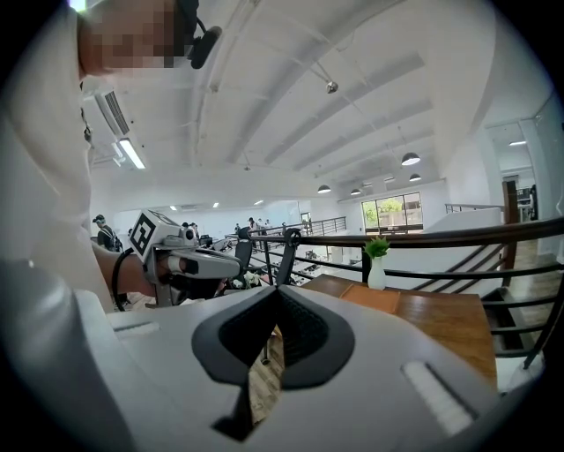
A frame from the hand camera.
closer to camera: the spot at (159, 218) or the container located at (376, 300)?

The spot at (159, 218)

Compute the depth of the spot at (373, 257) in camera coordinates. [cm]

Around 62 centimetres

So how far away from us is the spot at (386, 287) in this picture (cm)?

Around 61 centimetres

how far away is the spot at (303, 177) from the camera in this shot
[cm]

Around 610 centimetres

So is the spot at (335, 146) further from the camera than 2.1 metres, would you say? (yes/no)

Yes

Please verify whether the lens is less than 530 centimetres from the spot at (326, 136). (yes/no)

Yes

